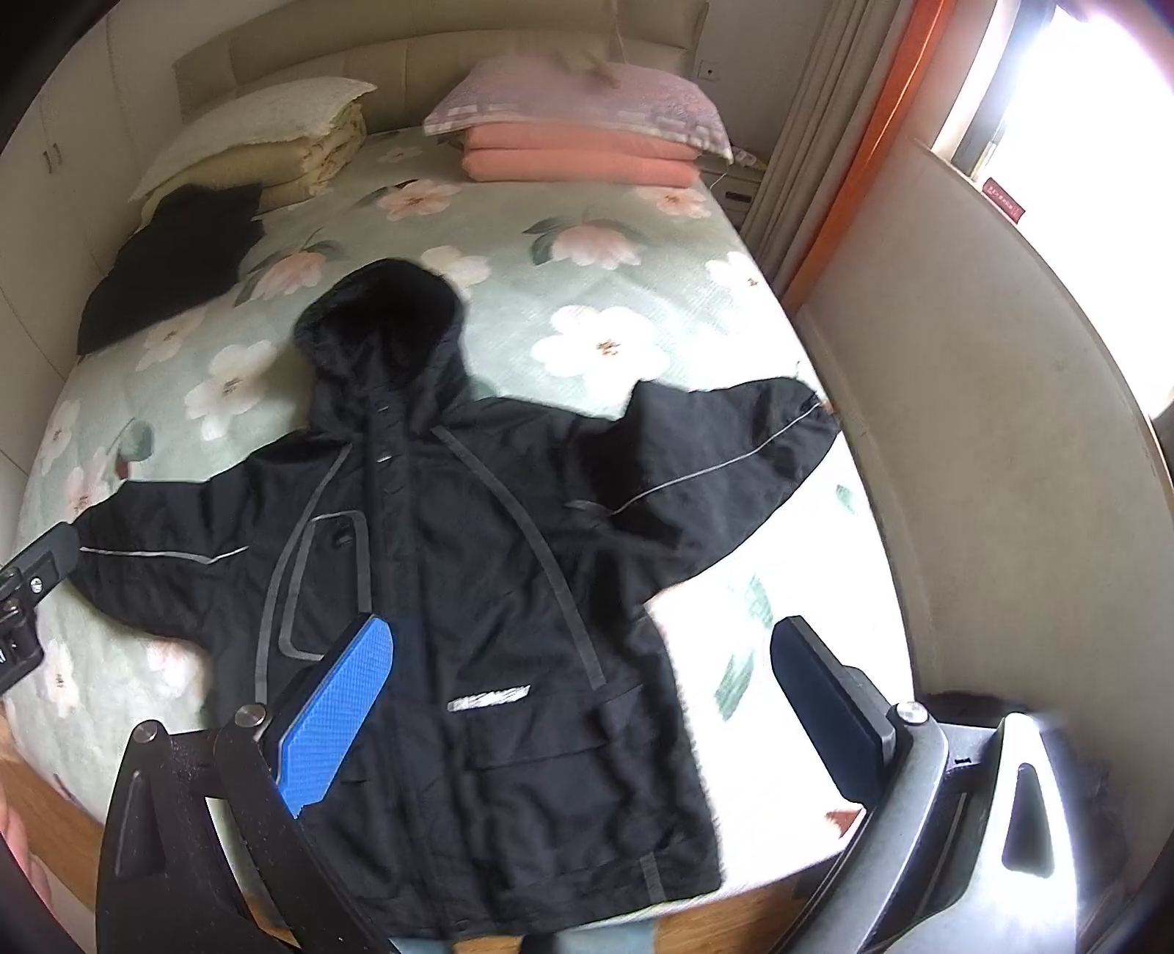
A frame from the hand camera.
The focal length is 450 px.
State whether the black garment at pixel <511, 538> lies to the right or left of the sleeve at pixel <690, 472> as seen in the image. -> Left.
Can you confirm whether the sleeve at pixel <690, 472> is wider than 400 millimeters? Reply YES or NO. -> NO.
